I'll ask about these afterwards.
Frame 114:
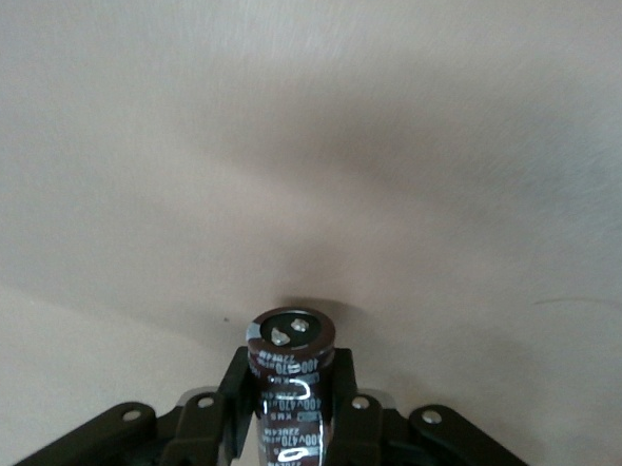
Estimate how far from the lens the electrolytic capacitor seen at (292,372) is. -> 129 mm
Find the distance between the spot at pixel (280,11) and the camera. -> 129 mm
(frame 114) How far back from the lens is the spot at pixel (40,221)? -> 167 mm
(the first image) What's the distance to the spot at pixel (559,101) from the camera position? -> 127 mm
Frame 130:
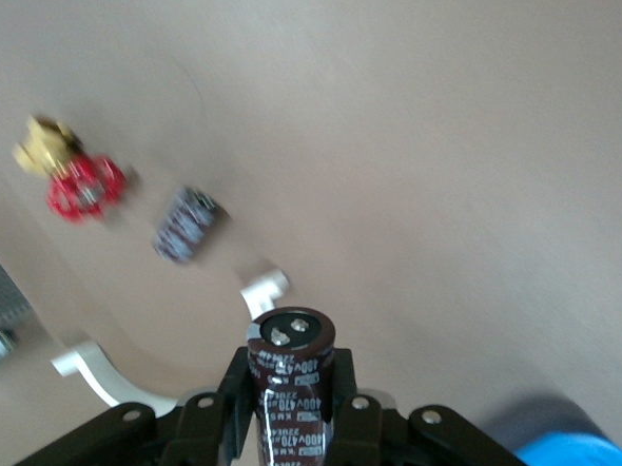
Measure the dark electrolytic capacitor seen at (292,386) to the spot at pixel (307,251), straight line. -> 175 mm
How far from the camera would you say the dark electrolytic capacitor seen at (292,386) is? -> 127 mm
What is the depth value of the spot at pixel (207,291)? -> 318 mm
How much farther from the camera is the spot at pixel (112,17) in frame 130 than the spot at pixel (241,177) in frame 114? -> 130 mm
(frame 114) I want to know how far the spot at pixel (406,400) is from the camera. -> 173 mm
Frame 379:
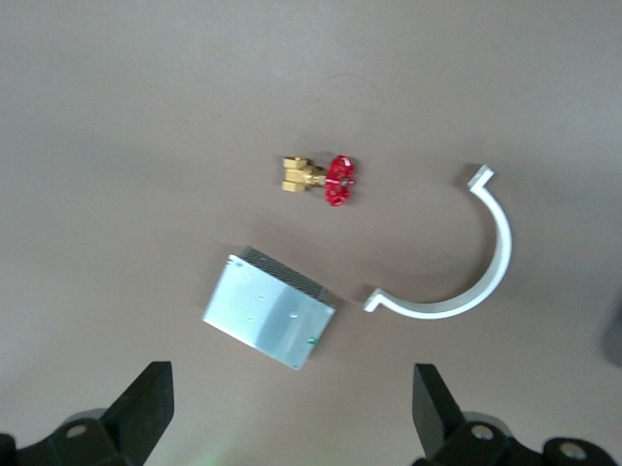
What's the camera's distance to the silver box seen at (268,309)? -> 466 mm
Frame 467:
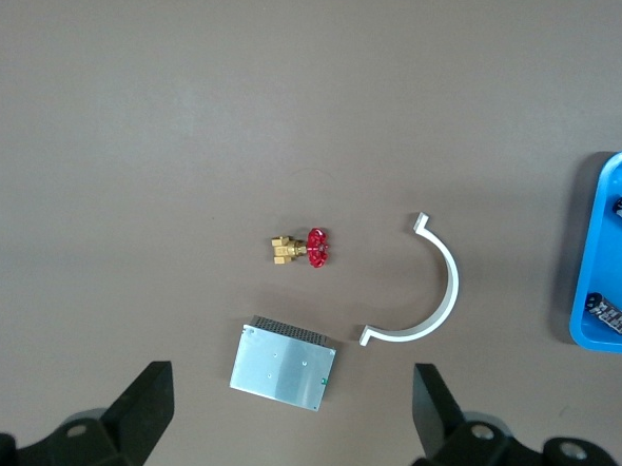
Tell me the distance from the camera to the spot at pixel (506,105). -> 514 mm
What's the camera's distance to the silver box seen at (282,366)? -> 561 mm
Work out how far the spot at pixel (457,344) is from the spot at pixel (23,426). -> 684 mm
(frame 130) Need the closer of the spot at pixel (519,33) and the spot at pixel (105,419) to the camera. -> the spot at pixel (105,419)
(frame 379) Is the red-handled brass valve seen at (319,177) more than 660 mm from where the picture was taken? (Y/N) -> N
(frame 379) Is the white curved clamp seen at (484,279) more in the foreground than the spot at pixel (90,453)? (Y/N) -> N
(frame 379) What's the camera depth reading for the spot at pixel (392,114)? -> 412 mm
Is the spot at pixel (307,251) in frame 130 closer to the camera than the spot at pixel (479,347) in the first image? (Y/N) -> N
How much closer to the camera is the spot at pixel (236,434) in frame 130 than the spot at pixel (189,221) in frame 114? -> 31 mm
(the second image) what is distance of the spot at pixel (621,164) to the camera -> 256 mm
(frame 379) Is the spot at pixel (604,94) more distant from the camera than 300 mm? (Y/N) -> Y
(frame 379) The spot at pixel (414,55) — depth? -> 391 mm
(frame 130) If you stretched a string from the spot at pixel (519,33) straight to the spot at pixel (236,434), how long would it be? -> 268 mm
